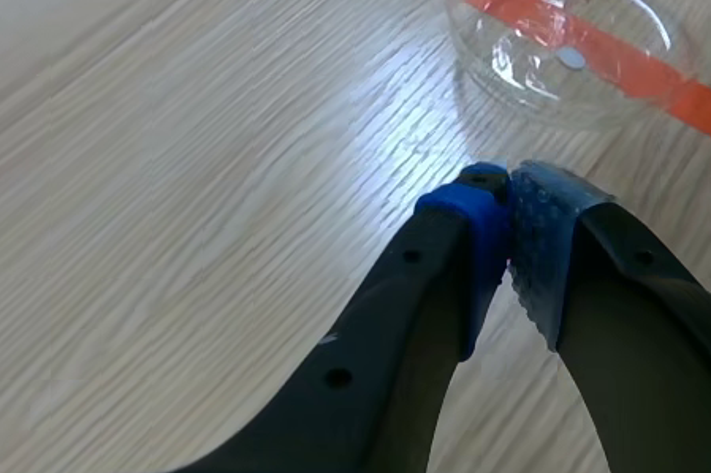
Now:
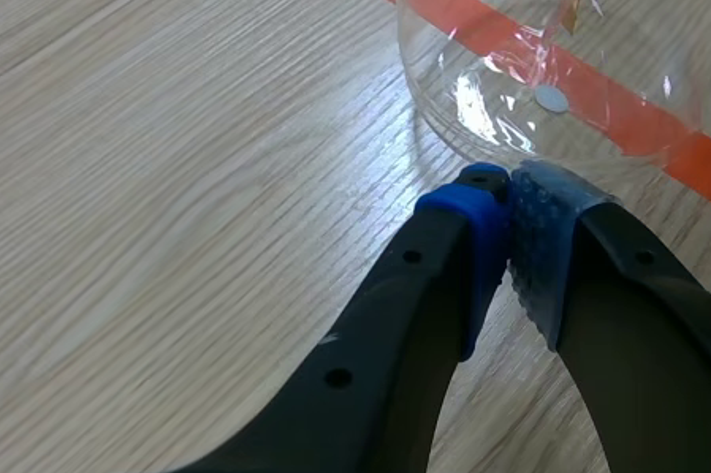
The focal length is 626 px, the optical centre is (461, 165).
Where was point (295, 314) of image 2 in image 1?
[377, 235]
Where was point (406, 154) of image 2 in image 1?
[454, 107]
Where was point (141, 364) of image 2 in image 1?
[258, 279]
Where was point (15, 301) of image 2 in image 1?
[147, 236]
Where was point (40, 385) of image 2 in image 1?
[179, 298]
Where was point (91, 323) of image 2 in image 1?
[212, 250]
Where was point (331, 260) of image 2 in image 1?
[401, 193]
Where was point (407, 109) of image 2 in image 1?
[451, 71]
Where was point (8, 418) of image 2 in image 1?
[159, 323]
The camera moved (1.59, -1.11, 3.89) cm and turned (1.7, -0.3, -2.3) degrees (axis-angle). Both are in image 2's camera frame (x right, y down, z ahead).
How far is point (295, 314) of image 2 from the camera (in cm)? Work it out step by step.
Same point in image 1: (377, 235)
Lens distortion: small
With the camera's turn undone = (377, 235) rotated by (-1.7, 0.3, 2.3) degrees = (377, 250)
Disparity in x = 377 - 295 = 82 px
Pixels from centre = 377 - 461 = -84 px
Depth = (focal length * move right - pixels from centre * move ahead) / disparity = (626 * 1.59 - (-84) * 3.89) / 82 = (995.34 - (-326.76)) / 82 = 1322.1 / 82 = 16.1 cm
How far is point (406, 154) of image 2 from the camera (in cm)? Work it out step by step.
Same point in image 1: (454, 107)
Lens distortion: small
With the camera's turn undone = (454, 107) rotated by (-1.7, 0.3, 2.3) degrees = (459, 126)
Disparity in x = 459 - 406 = 53 px
Pixels from centre = 459 - 461 = -2 px
Depth = (focal length * move right - pixels from centre * move ahead) / disparity = (626 * 1.59 - (-2) * 3.89) / 53 = (995.34 - (-7.78)) / 53 = 1003.12 / 53 = 18.9 cm
